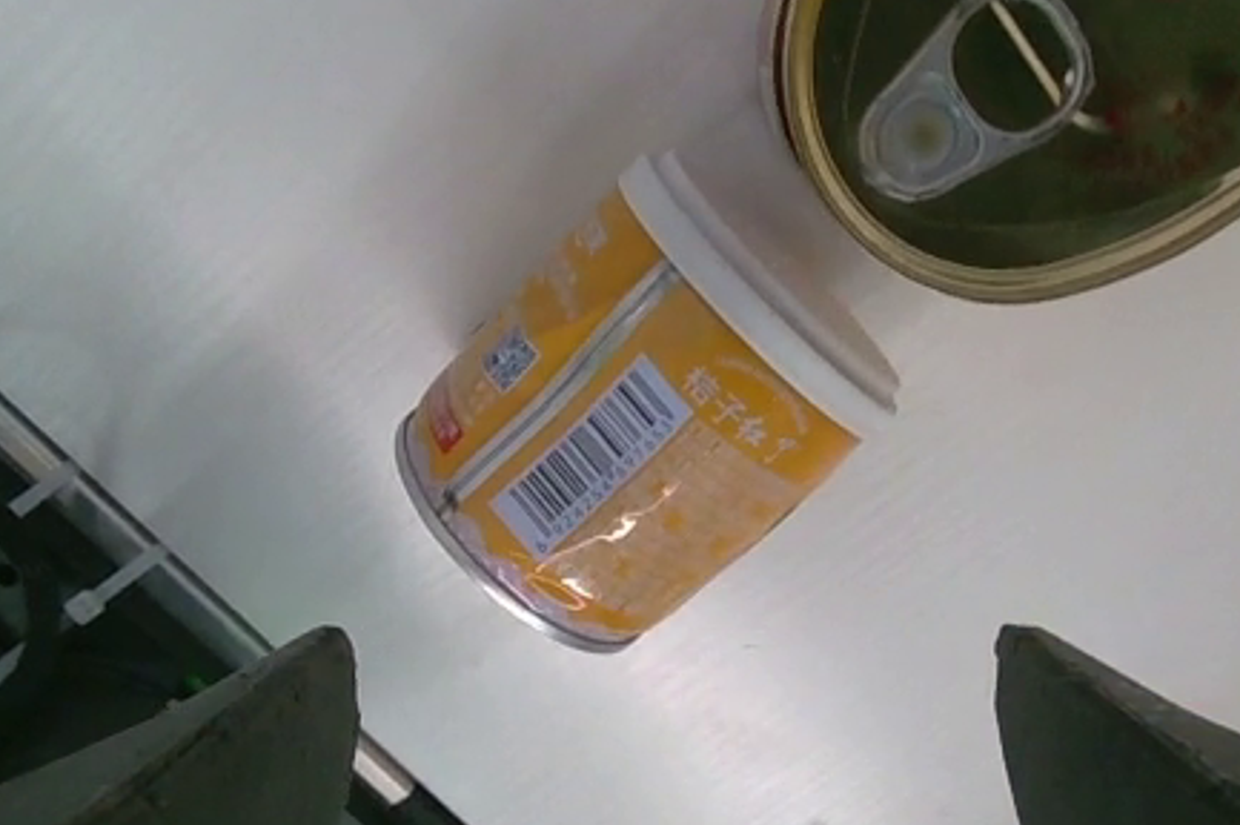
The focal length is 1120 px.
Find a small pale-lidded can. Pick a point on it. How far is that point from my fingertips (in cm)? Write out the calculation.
Where the fingertips would meet: at (673, 660), depth ≈ 14.9 cm
Small pale-lidded can: at (677, 376), depth ≈ 18.4 cm
Forward = object depth - fingertip depth = 18.4 - 14.9 = 3.5 cm
Right of the fingertips ≈ 0.0 cm
Down from the fingertips ≈ -4.2 cm
Straight-line distance = √(forward² + right² + down²) = √(3.5² + 0.0² + (-4.2)²) = 5.5 cm
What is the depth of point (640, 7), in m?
0.220
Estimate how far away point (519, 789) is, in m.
0.294
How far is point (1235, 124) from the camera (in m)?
0.149
